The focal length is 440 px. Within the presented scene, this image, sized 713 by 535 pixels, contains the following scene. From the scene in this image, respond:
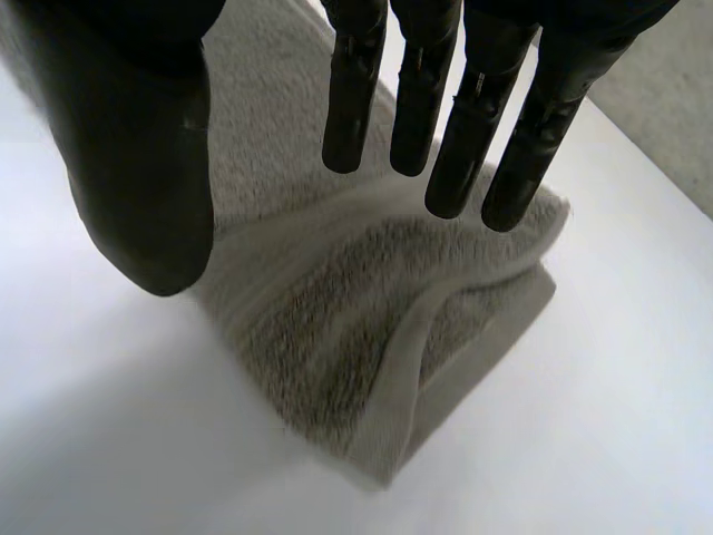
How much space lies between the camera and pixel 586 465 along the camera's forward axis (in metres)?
0.231

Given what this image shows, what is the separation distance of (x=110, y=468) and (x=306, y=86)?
0.232 m

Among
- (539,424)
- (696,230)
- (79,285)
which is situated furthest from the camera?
(696,230)

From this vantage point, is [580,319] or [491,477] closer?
[491,477]

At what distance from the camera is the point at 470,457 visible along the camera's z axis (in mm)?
203

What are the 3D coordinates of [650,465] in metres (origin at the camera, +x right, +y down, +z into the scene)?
(0.173, 0.117, 0.252)

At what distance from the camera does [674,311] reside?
1.149 ft

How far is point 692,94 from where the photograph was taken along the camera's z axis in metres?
0.513

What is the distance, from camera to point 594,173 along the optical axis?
0.434m

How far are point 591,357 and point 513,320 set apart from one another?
0.205 ft

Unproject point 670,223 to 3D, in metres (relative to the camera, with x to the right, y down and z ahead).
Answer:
(0.336, -0.043, 0.459)

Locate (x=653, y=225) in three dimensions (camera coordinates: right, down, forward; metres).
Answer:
(0.298, -0.038, 0.431)

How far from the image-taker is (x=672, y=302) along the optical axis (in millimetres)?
356

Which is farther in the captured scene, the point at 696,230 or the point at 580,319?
the point at 696,230

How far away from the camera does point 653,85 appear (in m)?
0.534

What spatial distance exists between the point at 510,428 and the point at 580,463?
4.7 centimetres

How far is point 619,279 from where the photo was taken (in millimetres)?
336

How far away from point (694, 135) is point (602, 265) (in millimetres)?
332

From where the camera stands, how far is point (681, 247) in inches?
17.10

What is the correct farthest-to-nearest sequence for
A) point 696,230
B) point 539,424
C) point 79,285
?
point 696,230 → point 539,424 → point 79,285

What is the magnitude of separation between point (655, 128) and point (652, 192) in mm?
117

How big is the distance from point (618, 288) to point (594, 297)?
0.038 m
